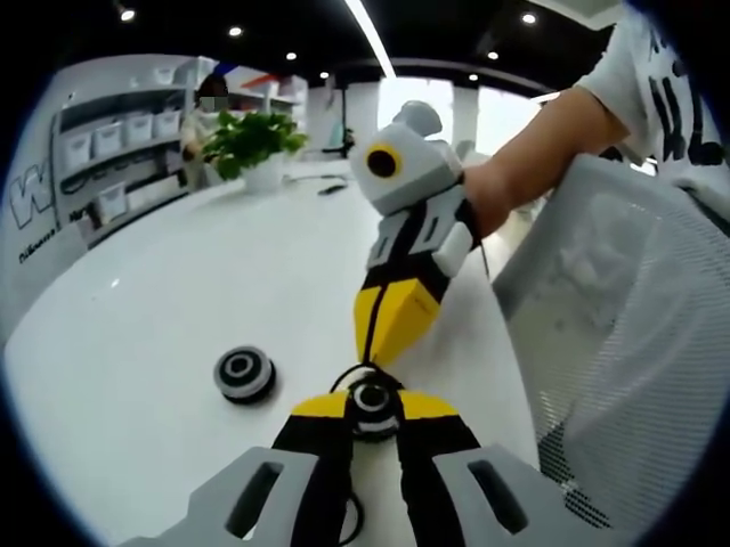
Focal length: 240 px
point 436,198 depth	0.167 m.
point 243,375 depth	0.127 m.
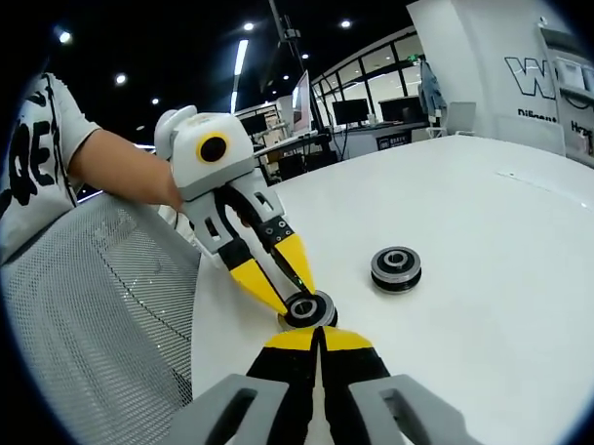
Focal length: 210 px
point 352,248 depth	0.217 m.
point 446,221 depth	0.201 m.
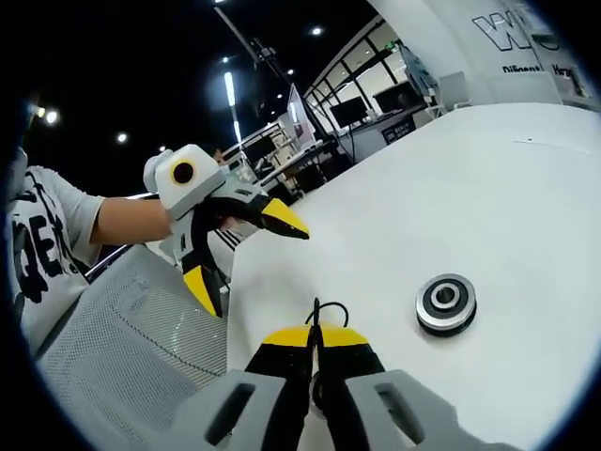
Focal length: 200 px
point 247,326 depth	0.214 m.
point 238,368 depth	0.158 m.
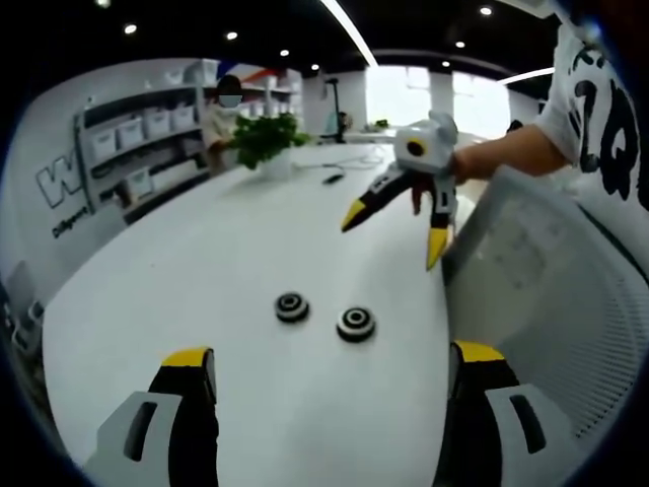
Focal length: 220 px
point 332,147 depth	1.638 m.
point 488,129 depth	3.107 m.
